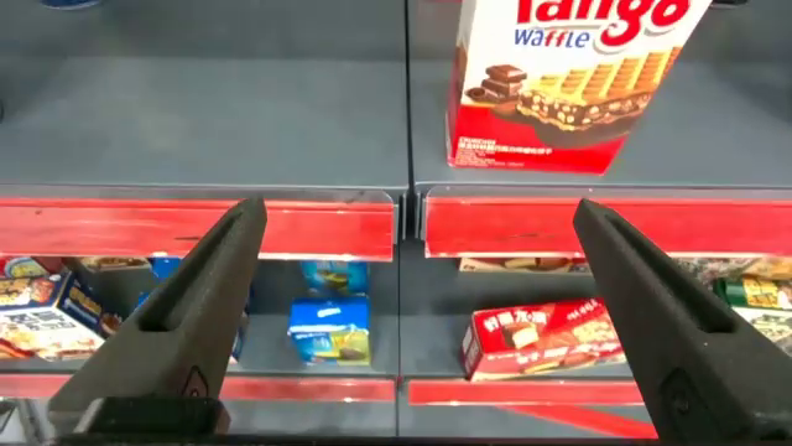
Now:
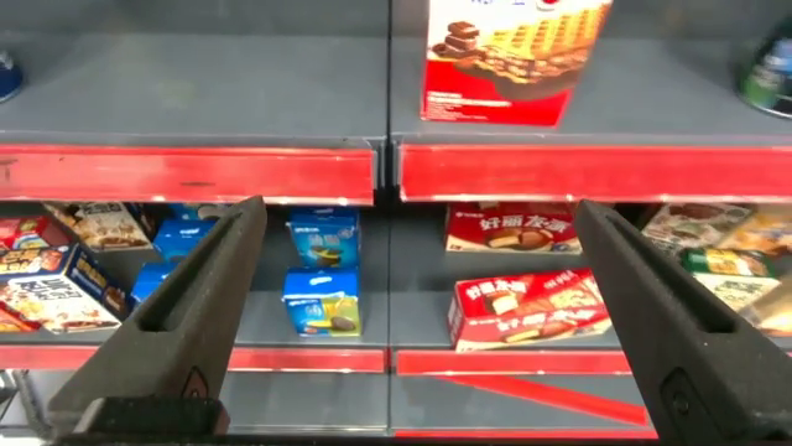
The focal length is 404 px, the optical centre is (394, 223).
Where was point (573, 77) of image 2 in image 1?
[629, 123]
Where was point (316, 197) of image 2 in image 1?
[327, 254]
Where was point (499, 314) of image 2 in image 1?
[519, 347]
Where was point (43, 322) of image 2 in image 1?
[37, 351]
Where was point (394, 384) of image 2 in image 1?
[402, 405]
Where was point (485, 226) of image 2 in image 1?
hidden
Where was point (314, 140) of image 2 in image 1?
[327, 188]
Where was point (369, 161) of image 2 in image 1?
[390, 216]
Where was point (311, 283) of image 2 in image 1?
[319, 314]
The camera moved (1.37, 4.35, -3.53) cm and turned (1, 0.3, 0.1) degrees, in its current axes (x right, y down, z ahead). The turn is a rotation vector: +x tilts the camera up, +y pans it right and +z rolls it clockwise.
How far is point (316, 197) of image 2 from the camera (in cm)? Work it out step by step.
In image 1: (327, 254)
Lens distortion: small
Corrected for the turn = (327, 254) rotated by (-1, -0.3, -0.1) degrees = (325, 261)
Parallax in y = 261 - 197 = 64 px
Pixels from centre = 261 - 223 = 38 px
Depth = (focal length × move down - pixels from centre × move ahead) / parallax = (404 × 4.35 - 38 × (-3.53)) / 64 = (1757.4 - (-134.14)) / 64 = 1891.54 / 64 = 29.6 cm
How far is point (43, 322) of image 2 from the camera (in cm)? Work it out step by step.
In image 1: (37, 351)
Lens distortion: small
Corrected for the turn = (37, 351) rotated by (-1, -0.3, -0.1) degrees = (31, 360)
Parallax in y = 360 - 322 = 38 px
Pixels from centre = 360 - 223 = 137 px
Depth = (focal length × move down - pixels from centre × move ahead) / parallax = (404 × 4.35 - 137 × (-3.53)) / 38 = (1757.4 - (-483.61)) / 38 = 2241.01 / 38 = 59.0 cm
